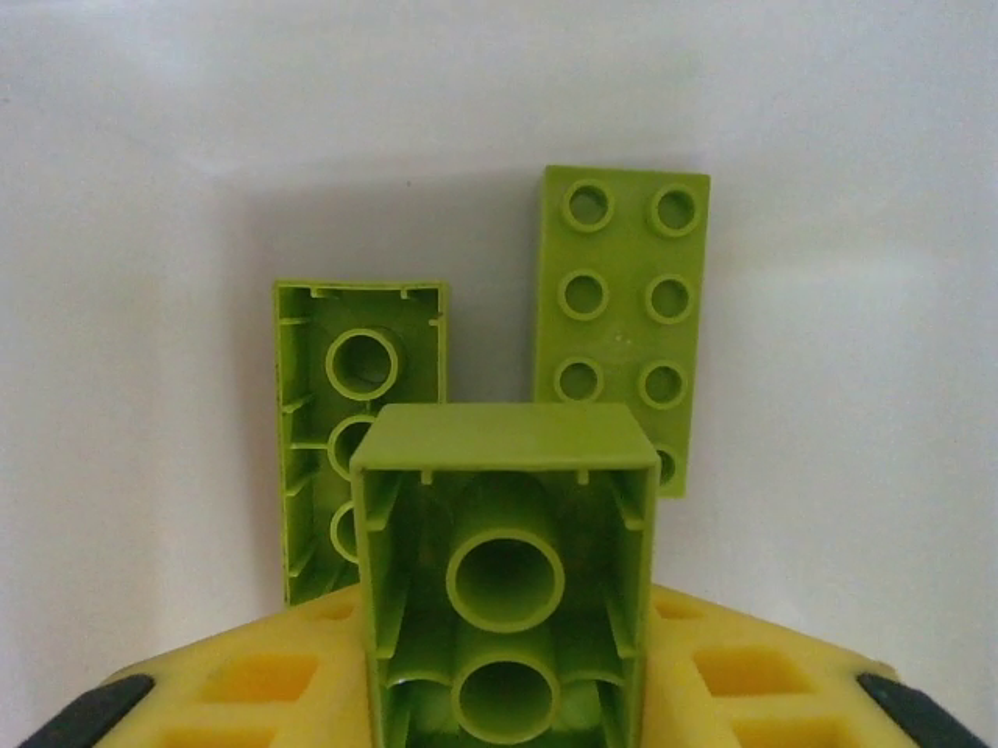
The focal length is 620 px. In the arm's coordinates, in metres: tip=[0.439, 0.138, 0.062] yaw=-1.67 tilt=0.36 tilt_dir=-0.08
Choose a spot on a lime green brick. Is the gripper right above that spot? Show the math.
Lime green brick: pixel (507, 515)
Spot straight below the gripper: (503, 612)
Gap right in the image ≈ 0.000 m
Gap up in the image ≈ 0.020 m
Image right, in the arm's axes = (cos(yaw), sin(yaw)) = (cos(-1.67), sin(-1.67)) = (-0.099, -0.995)
Image up, in the arm's axes = (-sin(yaw), cos(yaw)) = (0.995, -0.099)
Move = gap right * image right + gap up * image up = 0.000 * (-0.099, -0.995) + 0.020 * (0.995, -0.099) = (0.020, -0.002) m
Target = tip + move = (0.439, 0.138) + (0.020, -0.002) = (0.459, 0.136) m
Length of the move = sqrt(0.020^2 + (-0.002)^2) = 0.02010 m
Lined up (within 0.02 m)? 0.02010 >= 0.02, so no
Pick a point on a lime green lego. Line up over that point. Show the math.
Lime green lego: pixel (621, 232)
Spot straight below the gripper: (503, 612)
Gap right in the image ≈ 0.022 m
Gap up in the image ≈ 0.060 m
Image right, in the arm's axes = (cos(yaw), sin(yaw)) = (cos(-1.67), sin(-1.67)) = (-0.099, -0.995)
Image up, in the arm's axes = (-sin(yaw), cos(yaw)) = (0.995, -0.099)
Move = gap right * image right + gap up * image up = 0.022 * (-0.099, -0.995) + 0.060 * (0.995, -0.099) = (0.058, -0.028) m
Target = tip + move = (0.439, 0.138) + (0.058, -0.028) = (0.497, 0.110) m
Length of the move = sqrt(0.058^2 + (-0.028)^2) = 0.064 m
Lined up to begin with (within 0.02 m)? 0.064 >= 0.02, so no
